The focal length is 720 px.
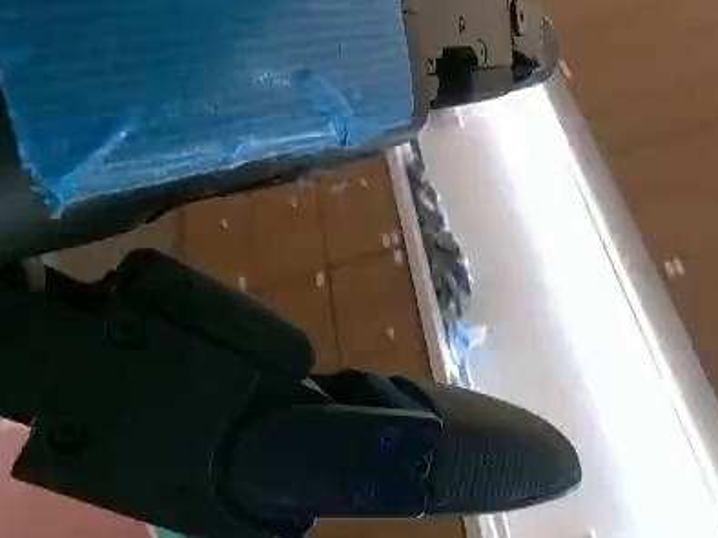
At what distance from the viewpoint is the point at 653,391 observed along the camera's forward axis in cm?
198.8

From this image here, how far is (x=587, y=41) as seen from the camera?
266.3 centimetres

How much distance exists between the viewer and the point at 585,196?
2307 millimetres

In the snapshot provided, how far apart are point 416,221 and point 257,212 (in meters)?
0.526

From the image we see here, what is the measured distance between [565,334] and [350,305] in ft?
2.200

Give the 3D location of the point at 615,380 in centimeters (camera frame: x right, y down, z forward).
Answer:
(75.9, 33.0, 204.3)

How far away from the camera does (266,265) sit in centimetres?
229.7

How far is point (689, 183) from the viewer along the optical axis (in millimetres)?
2178

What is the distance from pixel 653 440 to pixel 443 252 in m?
0.890

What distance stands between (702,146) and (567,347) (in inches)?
31.67

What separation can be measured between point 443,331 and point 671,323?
677 mm

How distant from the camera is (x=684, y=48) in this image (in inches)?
98.09

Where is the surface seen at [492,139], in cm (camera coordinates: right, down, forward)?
(50.0, -48.0, 264.3)

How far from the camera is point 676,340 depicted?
1947 mm

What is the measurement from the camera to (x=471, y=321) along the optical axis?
2.278 m

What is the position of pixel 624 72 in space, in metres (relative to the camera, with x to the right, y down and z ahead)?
(0.957, -0.711, 2.517)

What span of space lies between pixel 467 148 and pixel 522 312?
2.377 feet

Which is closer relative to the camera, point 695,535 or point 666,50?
point 695,535

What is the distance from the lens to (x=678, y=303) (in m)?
1.979
